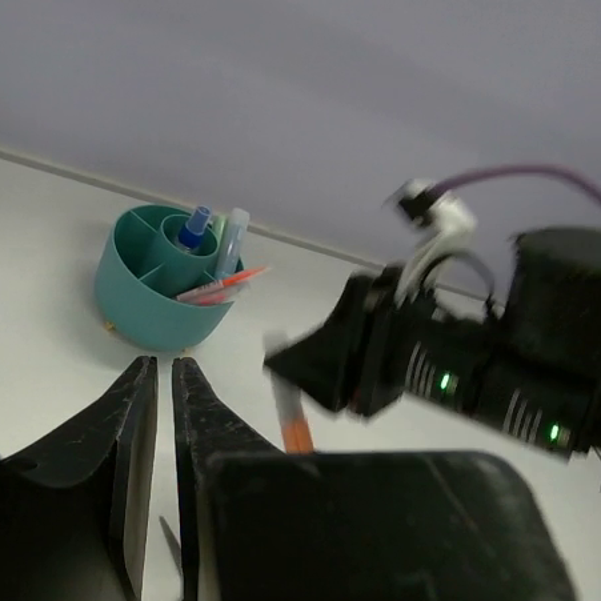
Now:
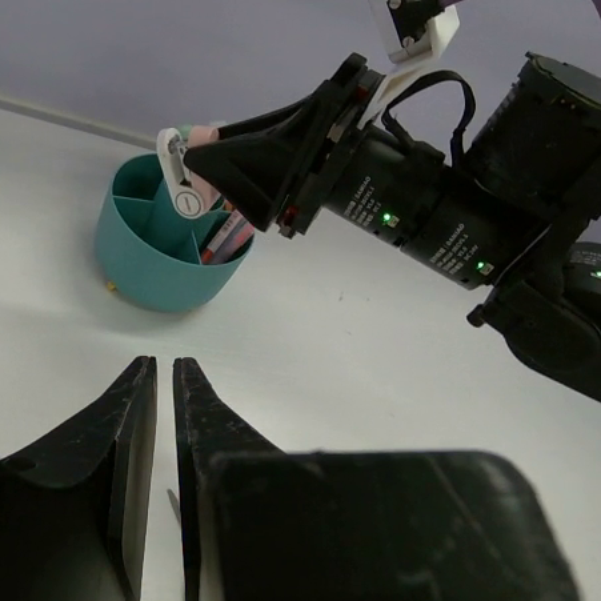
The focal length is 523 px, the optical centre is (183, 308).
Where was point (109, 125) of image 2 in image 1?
[111, 180]
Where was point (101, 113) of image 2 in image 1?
[104, 169]
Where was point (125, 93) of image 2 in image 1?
[127, 151]
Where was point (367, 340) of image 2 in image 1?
hidden
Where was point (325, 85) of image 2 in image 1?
moved
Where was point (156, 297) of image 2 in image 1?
[151, 336]
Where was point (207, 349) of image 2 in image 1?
hidden
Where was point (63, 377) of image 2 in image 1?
[61, 409]
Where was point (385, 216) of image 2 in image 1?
moved
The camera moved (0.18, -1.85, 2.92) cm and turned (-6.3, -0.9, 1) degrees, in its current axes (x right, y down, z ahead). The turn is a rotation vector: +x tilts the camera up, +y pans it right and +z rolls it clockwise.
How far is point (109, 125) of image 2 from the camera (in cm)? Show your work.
In image 1: (111, 180)
Lens distortion: small
Corrected for the turn = (111, 180) rotated by (6.3, 0.9, -1) degrees = (114, 119)
Parallax in y = 119 - 125 = -6 px, too small to triangulate
Estimated depth ≈ 69.3 cm
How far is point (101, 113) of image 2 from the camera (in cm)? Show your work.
In image 1: (104, 169)
Lens distortion: small
Corrected for the turn = (104, 169) rotated by (6.3, 0.9, -1) degrees = (107, 107)
Parallax in x = 107 - 101 = 6 px, too small to triangulate
Estimated depth ≈ 68.3 cm
